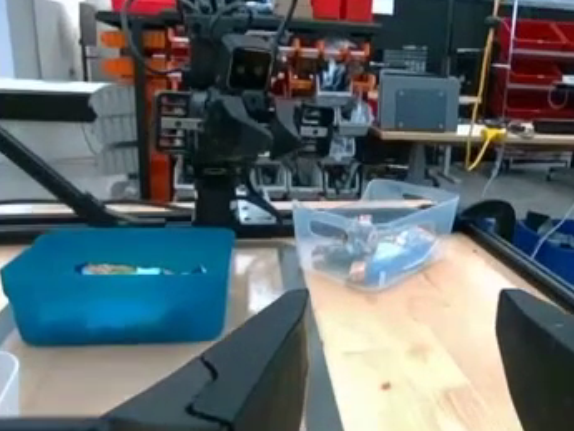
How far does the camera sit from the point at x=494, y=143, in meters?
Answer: I'd estimate 2.382m.
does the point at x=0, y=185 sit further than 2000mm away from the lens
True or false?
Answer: True
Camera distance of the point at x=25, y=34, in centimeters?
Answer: Estimated at 474.7cm.
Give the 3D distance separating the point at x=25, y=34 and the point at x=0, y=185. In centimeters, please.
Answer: Somewhere around 172.9cm.
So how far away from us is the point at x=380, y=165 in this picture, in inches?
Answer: Roughly 104.6in from the viewpoint.
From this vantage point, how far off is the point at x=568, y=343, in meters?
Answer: I'd say 0.075m.
